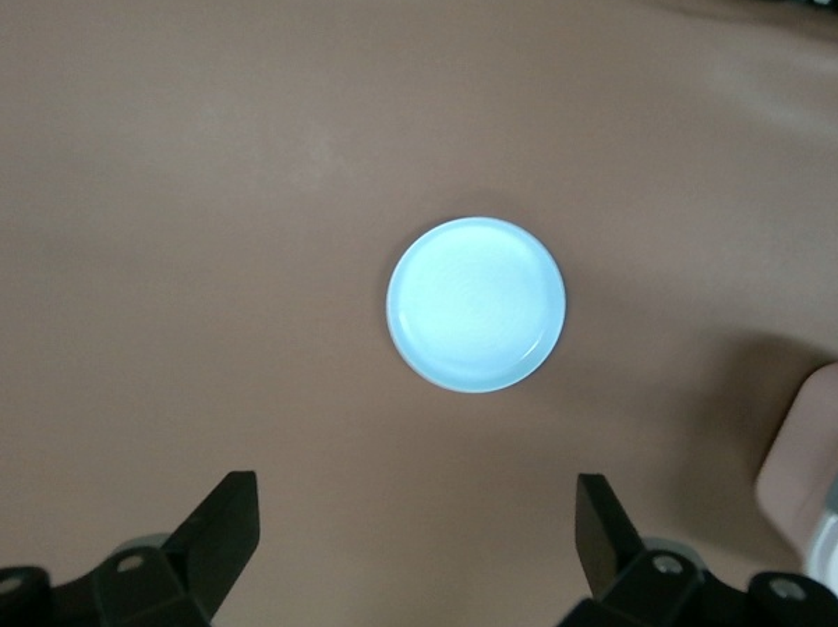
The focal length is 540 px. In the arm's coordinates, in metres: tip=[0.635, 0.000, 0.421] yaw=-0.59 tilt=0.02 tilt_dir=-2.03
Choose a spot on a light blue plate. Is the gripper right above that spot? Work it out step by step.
Light blue plate: pixel (476, 293)
Going straight down, the gripper lands at: (440, 314)
Error right in the image ≈ 0.038 m
Error up in the image ≈ 0.022 m
Image right, in the arm's axes = (cos(yaw), sin(yaw)) = (cos(-0.59), sin(-0.59)) = (0.831, -0.556)
Image up, in the arm's axes = (-sin(yaw), cos(yaw)) = (0.556, 0.831)
Move = error right · image right + error up · image up = 0.038 · (0.831, -0.556) + 0.022 · (0.556, 0.831) = (0.044, -0.003) m
Goal = tip + move = (0.635, 0.000) + (0.044, -0.003) = (0.679, -0.003) m
Distance to move = √(0.044² + (-0.003)²) = 0.044 m
Lined up (within 0.02 m)? 0.044 ≥ 0.02, so no
